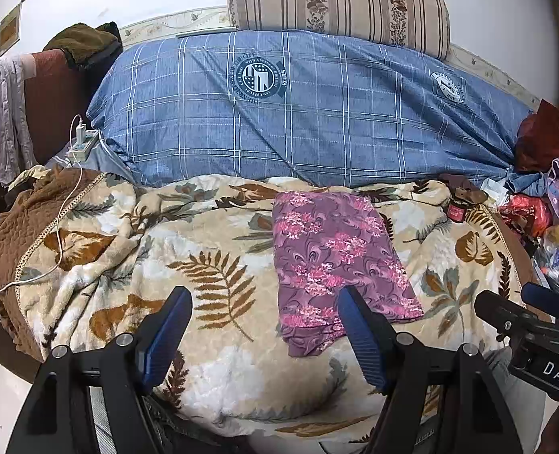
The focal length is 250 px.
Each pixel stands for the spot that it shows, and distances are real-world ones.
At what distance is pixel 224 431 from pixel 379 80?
84.3 centimetres

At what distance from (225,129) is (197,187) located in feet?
0.549

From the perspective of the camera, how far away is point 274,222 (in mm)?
429

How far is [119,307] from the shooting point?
0.310m

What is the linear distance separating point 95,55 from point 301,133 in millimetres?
748

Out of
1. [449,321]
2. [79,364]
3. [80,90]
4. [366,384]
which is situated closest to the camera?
[79,364]

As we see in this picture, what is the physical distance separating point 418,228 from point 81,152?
0.888 metres

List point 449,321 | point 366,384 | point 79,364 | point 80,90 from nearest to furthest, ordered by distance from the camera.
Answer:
point 79,364 → point 366,384 → point 449,321 → point 80,90

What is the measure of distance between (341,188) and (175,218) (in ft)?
1.288

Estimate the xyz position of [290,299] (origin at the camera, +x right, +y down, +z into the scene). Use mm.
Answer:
(15, 96, 315)

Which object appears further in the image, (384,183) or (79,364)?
(384,183)

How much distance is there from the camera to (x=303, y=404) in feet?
0.835

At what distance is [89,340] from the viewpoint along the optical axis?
0.255 meters

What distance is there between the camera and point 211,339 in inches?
11.89

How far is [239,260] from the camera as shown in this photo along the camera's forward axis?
1.334 feet

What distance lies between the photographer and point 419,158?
59.0cm

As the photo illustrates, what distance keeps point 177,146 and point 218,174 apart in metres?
0.137

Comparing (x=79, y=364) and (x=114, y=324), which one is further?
(x=114, y=324)

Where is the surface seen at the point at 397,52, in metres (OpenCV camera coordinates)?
(0.363, -0.518, 0.540)

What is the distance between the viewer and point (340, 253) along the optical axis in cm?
37.7

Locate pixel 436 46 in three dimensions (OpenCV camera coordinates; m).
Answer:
(0.551, -0.611, 0.544)

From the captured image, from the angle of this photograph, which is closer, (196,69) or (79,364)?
(79,364)

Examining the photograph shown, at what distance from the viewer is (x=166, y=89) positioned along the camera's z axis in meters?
0.547
